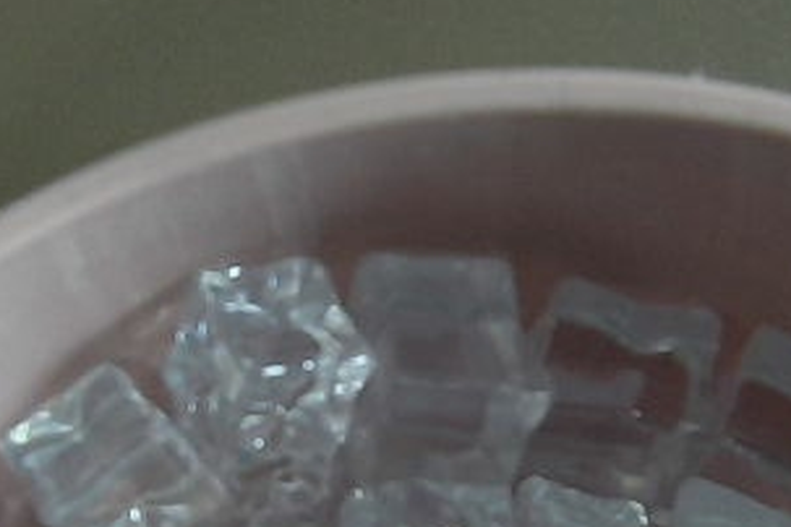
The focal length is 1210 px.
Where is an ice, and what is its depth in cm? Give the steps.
Pixel: (121, 483)
Opposite edges: (45, 520), (173, 426)
Size in pixels = √((173 - 45)² + (520 - 426)²) = 159 px
Real size ≈ 2.1 cm
Depth = focal length · real size / size in pixels = 1210 · 2.1 / 159 = 16.0 cm
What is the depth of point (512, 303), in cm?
15.4
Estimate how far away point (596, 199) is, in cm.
12.9
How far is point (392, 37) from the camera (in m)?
0.197
